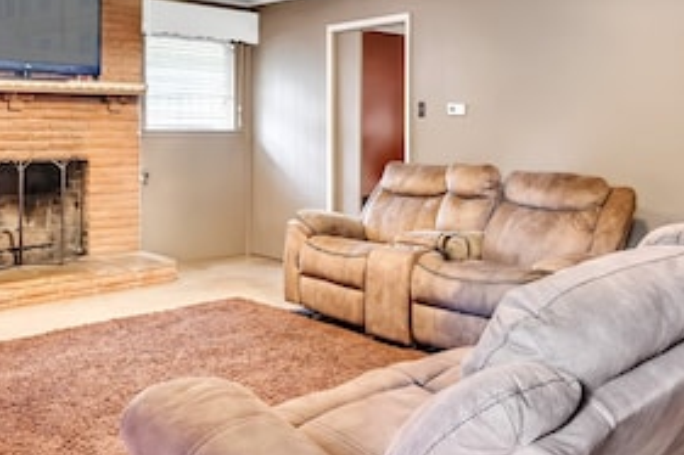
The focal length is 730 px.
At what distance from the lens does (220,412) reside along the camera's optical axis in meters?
1.62

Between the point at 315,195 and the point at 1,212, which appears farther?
the point at 315,195

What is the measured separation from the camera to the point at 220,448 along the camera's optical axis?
150cm

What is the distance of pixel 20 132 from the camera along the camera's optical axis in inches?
217

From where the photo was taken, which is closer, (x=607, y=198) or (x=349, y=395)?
(x=349, y=395)

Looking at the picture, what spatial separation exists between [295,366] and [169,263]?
2.37m

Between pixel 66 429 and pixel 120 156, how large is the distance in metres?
3.46

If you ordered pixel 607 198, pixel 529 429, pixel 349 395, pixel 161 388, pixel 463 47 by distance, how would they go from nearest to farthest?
1. pixel 529 429
2. pixel 161 388
3. pixel 349 395
4. pixel 607 198
5. pixel 463 47

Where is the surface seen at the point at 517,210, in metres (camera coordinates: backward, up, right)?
(-4.47, 0.12, 1.07)

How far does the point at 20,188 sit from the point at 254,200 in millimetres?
2210

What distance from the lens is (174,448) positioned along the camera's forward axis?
1574 mm

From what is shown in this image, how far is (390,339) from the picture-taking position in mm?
4192

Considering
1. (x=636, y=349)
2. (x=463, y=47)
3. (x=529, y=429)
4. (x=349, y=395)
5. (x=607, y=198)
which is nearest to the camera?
(x=529, y=429)

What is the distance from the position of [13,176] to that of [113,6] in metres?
1.58

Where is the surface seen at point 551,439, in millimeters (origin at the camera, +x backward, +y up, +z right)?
(-1142, -308, 312)

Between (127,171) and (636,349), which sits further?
(127,171)

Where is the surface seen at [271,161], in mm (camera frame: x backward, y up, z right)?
(-6911, 650, -676)

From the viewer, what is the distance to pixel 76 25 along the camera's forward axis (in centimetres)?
552

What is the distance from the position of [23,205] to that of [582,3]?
4.36 m

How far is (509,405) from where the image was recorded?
1.13 m

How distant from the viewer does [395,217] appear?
5.01m

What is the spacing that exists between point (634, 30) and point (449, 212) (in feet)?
5.27

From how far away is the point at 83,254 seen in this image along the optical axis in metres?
5.99
